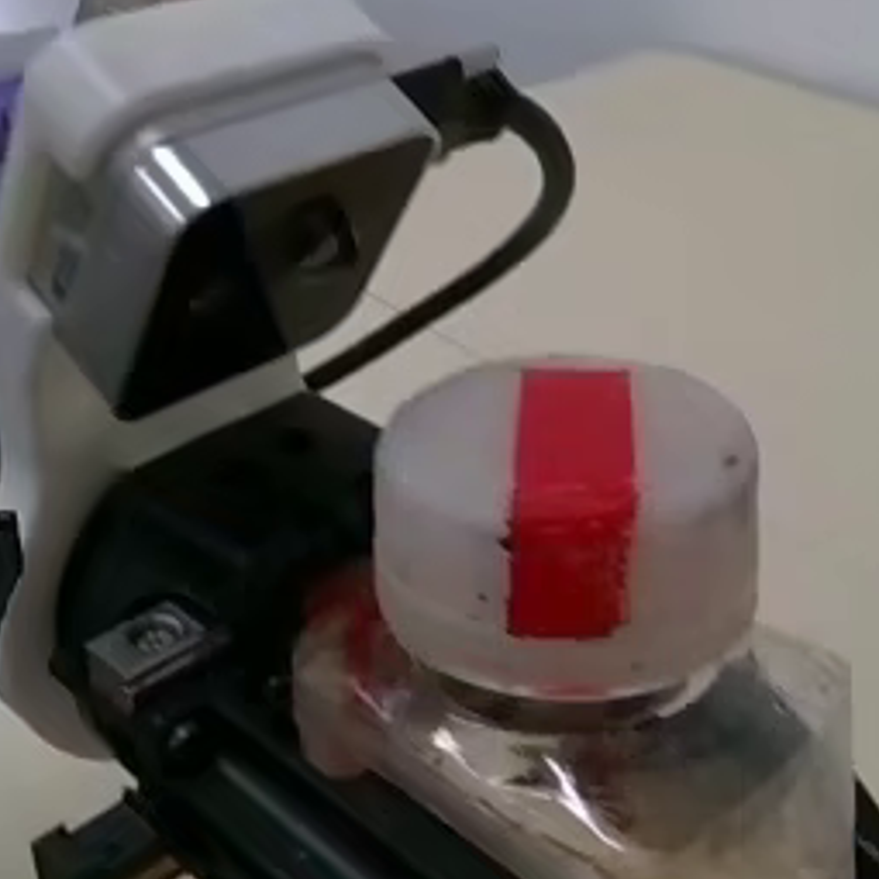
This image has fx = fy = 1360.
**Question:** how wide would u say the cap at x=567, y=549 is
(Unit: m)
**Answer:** Looks like 0.034 meters.

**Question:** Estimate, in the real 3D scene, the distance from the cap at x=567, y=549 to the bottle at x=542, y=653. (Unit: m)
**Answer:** It's about 0.011 meters.

